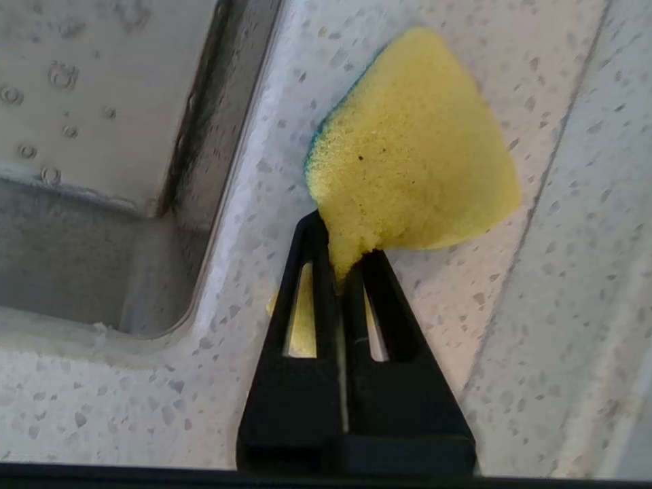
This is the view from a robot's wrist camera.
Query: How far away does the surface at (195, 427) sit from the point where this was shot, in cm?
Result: 13.9 centimeters
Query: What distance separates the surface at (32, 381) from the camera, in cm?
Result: 12.0 centimeters
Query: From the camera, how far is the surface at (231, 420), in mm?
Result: 143 millimeters
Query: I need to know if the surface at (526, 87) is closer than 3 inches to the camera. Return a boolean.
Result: false
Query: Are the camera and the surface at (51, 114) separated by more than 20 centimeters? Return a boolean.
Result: true
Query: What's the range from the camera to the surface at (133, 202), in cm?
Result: 31.3 centimeters
